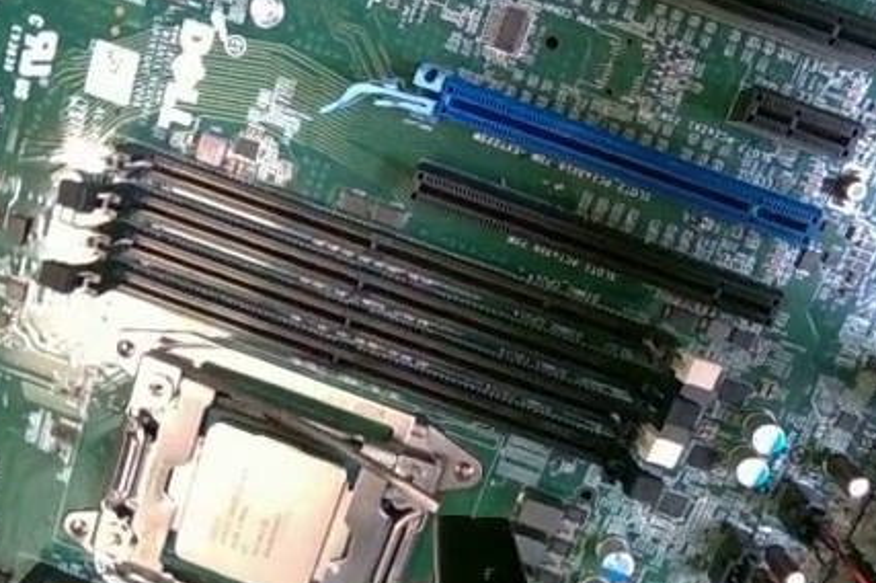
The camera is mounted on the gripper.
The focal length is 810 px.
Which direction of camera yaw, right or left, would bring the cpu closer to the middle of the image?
left
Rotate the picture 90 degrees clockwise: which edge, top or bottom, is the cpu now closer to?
top
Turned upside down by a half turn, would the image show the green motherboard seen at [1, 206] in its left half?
no
